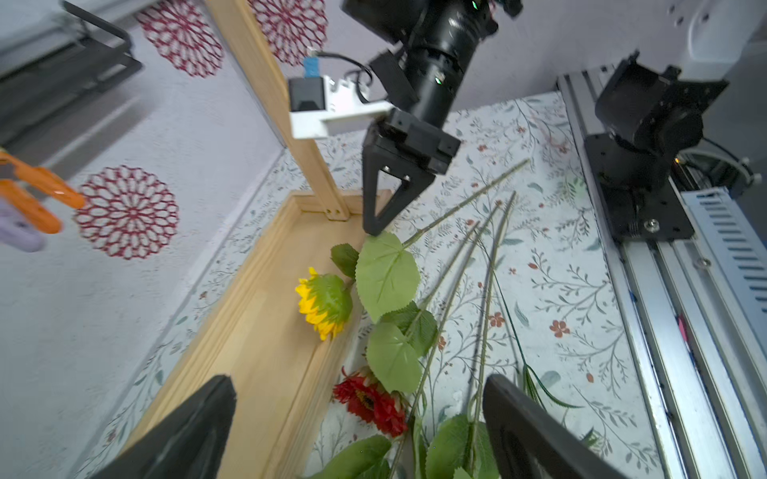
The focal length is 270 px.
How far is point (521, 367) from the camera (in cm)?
29.2
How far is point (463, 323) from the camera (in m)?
0.34
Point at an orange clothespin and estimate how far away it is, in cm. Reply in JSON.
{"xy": [68, 193], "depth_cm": 39.6}
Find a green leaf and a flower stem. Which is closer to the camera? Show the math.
Green leaf: at (387, 270), depth ≈ 24.7 cm
Flower stem: at (515, 168), depth ≈ 46.5 cm
Depths: 24.7 < 46.5
Closer to the camera: green leaf
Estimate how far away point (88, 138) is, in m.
0.47
